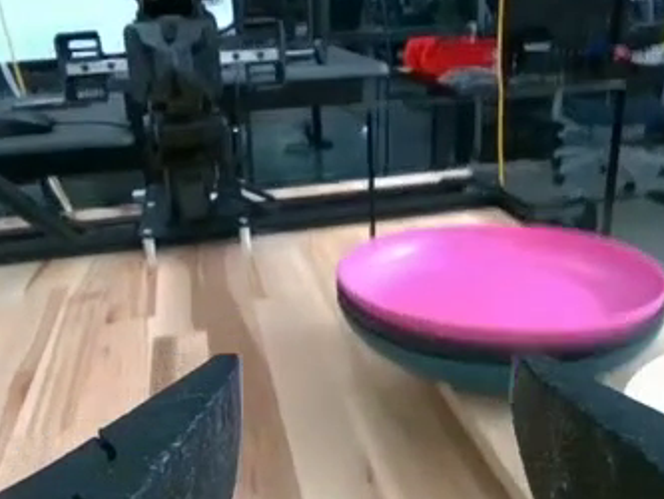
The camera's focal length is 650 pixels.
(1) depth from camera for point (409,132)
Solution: Roughly 353.3 cm from the viewpoint.
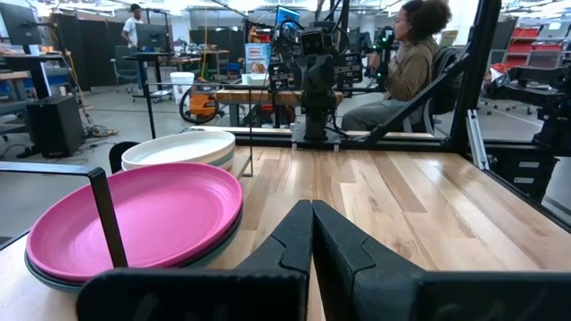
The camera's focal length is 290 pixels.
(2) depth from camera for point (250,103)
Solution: Roughly 180.1 cm from the viewpoint.
